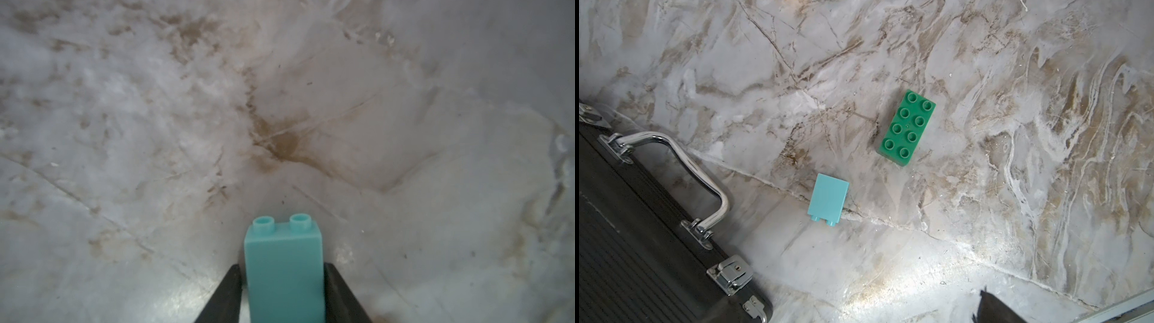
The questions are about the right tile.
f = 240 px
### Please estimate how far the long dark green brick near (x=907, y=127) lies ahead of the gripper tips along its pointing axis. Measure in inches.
Still 6.4 inches.

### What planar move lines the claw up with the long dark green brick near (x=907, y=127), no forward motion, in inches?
1.9 inches to the right and 0.8 inches up in the gripper frame.

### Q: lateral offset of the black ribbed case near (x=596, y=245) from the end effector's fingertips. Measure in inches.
Approximately 7.6 inches to the left.

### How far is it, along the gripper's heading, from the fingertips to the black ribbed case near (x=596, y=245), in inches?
Something like 2.8 inches.

